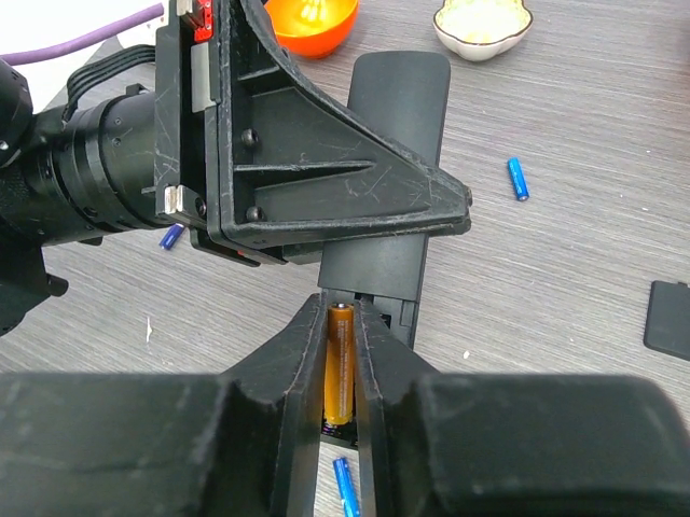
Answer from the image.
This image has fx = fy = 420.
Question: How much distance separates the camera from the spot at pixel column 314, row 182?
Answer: 15.2 cm.

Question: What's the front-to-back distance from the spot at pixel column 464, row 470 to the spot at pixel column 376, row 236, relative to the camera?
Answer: 12.0 cm.

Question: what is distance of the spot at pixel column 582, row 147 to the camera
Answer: 39.8 cm.

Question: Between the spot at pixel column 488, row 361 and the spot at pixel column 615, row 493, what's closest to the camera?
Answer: The spot at pixel column 615, row 493.

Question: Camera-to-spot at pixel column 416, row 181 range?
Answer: 14.5 cm.

